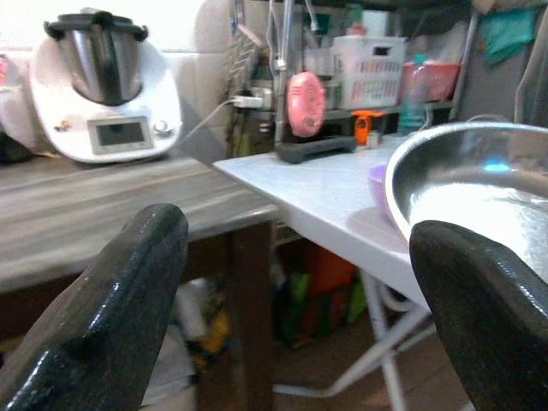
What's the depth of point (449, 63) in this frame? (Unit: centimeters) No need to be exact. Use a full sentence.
Point (449, 63) has a depth from the camera of 104 cm.
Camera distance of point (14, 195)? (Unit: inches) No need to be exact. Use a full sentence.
Point (14, 195) appears at a camera distance of 22 in.
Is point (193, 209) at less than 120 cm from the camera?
Yes
